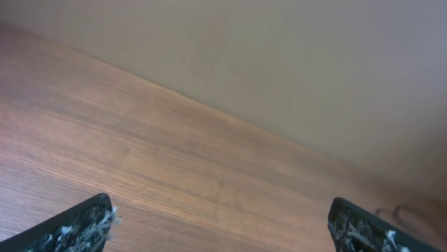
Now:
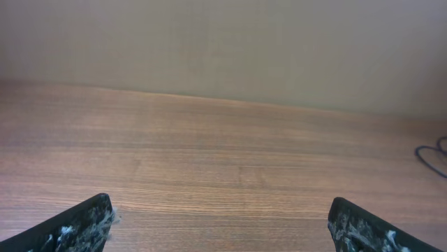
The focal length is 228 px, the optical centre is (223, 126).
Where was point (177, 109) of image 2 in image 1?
[175, 108]
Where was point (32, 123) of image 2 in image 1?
[29, 79]
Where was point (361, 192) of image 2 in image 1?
[321, 237]
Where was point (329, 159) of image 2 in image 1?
[301, 198]
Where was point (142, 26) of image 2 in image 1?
[167, 20]
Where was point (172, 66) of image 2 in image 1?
[182, 65]
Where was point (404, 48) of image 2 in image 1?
[391, 117]
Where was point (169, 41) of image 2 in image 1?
[187, 42]
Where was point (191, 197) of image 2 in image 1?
[169, 199]
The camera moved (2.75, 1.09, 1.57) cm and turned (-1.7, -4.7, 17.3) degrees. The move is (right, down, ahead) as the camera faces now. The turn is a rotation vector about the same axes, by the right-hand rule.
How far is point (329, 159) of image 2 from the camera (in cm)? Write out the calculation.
Match in image 1: (301, 198)
Lens distortion: small
Without the rotation = (301, 198) rotated by (1.7, 4.7, -17.3) degrees = (339, 163)
Shift in x = 339 − 329 = 10 px
Pixels from centre = 339 − 223 = 116 px
Depth = (focal length × move right − pixels from centre × move ahead) ÷ shift = (228 × 2.75 − 116 × 1.57) ÷ 10 = (627 − 182.12) ÷ 10 = 444.88 ÷ 10 = 44.5 cm
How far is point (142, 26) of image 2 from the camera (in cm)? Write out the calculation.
Match in image 1: (167, 20)
Lens distortion: small
Without the rotation = (167, 20) rotated by (1.7, 4.7, -17.3) degrees = (156, 33)
Shift in x = 156 − 142 = 14 px
Pixels from centre = 156 − 223 = -67 px
Depth = (focal length × move right − pixels from centre × move ahead) ÷ shift = (228 × 2.75 − (-67) × 1.57) ÷ 14 = (627 − (-105.19)) ÷ 14 = 732.19 ÷ 14 = 52.3 cm
